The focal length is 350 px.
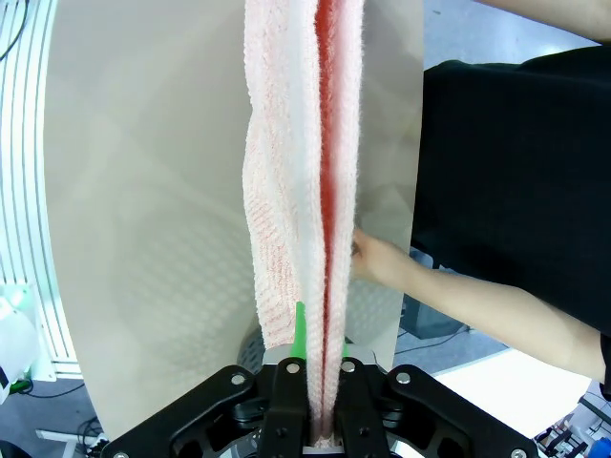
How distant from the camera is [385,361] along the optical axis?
2.140 feet

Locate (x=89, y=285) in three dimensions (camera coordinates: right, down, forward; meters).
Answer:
(-0.336, 0.079, 0.455)

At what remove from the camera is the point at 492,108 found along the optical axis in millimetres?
417

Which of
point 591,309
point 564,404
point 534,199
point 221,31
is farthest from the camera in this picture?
point 564,404

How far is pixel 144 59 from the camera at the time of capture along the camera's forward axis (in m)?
0.40

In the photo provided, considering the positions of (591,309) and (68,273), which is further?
(68,273)

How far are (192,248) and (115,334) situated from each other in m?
0.20

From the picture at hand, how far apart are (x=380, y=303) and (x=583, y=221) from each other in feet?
1.27

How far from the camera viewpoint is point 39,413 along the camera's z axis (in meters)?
1.35

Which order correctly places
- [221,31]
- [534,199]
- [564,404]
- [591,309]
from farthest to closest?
1. [564,404]
2. [221,31]
3. [534,199]
4. [591,309]

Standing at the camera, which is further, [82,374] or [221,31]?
[82,374]

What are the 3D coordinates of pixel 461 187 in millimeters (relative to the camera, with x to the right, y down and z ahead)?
(233, -71, 481)

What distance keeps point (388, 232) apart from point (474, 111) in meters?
0.25

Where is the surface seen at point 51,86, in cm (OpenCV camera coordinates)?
(-36.9, -21.4, 36.5)

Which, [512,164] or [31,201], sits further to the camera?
[31,201]

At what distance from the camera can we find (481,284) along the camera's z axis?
1.350 ft

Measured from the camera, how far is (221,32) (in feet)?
1.38

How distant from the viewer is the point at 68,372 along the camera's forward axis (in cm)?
60.9

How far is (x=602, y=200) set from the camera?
0.27 metres

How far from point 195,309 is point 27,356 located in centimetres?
42.7

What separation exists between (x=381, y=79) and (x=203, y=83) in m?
0.27

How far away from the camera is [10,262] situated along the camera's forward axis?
51.7cm

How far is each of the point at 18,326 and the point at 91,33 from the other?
0.57 metres
